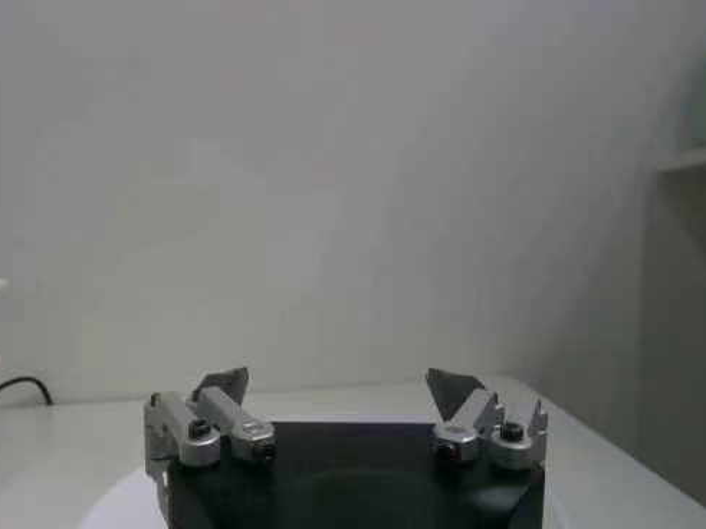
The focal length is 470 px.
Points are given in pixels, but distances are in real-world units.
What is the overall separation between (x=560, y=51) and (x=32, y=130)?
73.3 centimetres

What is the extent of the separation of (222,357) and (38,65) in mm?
472

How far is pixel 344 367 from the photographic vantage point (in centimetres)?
66.5

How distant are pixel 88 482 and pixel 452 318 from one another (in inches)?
18.91

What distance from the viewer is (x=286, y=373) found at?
2.159ft

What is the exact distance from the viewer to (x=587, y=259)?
689 mm

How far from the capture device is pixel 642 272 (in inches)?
27.48

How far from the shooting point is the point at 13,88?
1.985 ft

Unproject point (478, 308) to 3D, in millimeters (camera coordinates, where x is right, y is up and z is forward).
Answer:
(175, -62, 679)

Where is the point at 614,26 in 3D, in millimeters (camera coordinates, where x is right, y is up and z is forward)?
(357, 326, 672)

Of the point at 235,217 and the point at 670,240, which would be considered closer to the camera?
the point at 235,217

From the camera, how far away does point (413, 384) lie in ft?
2.153

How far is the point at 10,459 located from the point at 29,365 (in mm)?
207

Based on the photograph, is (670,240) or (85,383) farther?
(670,240)

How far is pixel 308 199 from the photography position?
0.648 metres

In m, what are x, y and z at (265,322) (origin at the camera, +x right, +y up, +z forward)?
(-0.124, -0.081, 0.652)

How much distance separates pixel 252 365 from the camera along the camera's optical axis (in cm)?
65.3

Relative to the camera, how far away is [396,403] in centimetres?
58.6

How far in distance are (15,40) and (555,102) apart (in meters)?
0.745

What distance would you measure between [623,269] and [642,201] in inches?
3.86
